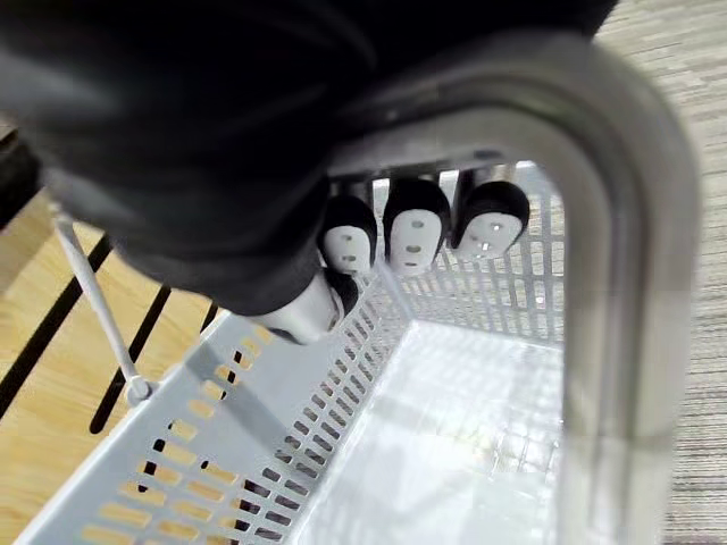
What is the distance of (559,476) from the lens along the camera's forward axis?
0.858 feet

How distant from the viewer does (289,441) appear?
0.935 ft

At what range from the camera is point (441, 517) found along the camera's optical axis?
0.909ft

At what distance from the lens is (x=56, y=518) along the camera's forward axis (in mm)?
165

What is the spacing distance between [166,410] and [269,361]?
74mm

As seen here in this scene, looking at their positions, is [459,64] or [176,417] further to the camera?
[176,417]

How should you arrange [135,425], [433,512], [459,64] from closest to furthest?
[459,64]
[135,425]
[433,512]

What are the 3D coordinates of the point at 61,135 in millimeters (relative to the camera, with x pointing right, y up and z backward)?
(-40, 21, -46)

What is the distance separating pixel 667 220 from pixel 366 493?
1.087 feet

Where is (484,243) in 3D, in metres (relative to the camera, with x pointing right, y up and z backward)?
(0.041, 0.013, -0.109)

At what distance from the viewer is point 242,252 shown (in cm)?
6.7

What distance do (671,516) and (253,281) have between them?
604 mm

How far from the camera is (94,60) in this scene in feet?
0.133

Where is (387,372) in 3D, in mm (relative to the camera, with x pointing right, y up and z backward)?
(37, -96, -377)

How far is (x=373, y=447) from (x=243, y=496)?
12.7cm

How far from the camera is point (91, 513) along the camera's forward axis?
0.177m

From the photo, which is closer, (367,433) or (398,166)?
(398,166)

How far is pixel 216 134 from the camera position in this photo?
50 millimetres

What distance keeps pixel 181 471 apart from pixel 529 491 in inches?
9.97

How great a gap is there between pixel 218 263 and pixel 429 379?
0.321 m

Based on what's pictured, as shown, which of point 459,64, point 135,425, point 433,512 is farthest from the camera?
point 433,512

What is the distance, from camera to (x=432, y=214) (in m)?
0.095

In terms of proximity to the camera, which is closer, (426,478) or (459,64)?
(459,64)
